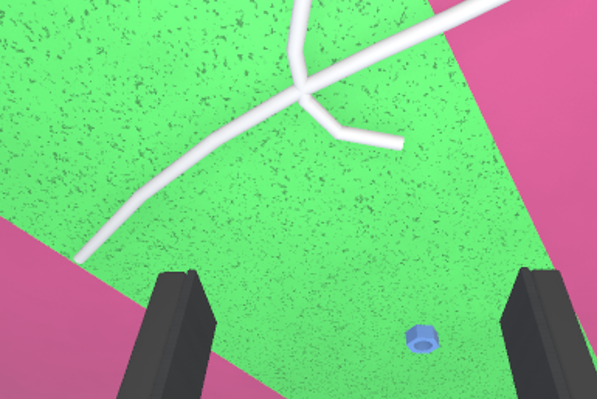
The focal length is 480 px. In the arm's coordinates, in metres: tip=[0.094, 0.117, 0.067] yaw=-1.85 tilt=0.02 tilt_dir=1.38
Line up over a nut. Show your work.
Nut: pixel (422, 339)
Going straight down, the gripper lands at: (360, 67)
Offset right in the image ≈ 0.041 m
Offset up in the image ≈ -0.181 m
Image right, in the arm's axes = (cos(yaw), sin(yaw)) = (cos(-1.85), sin(-1.85)) = (-0.276, -0.961)
Image up, in the arm's axes = (-sin(yaw), cos(yaw)) = (0.961, -0.276)
Move = offset right * image right + offset up * image up = 0.041 * (-0.276, -0.961) + (-0.181) * (0.961, -0.276) = (-0.185, 0.011) m
Goal = tip + move = (0.094, 0.117) + (-0.185, 0.011) = (-0.091, 0.128) m
Length of the move = sqrt((-0.185)^2 + 0.011^2) = 0.185 m
Lined up already (within 0.02 m)? 0.185 >= 0.02, so no
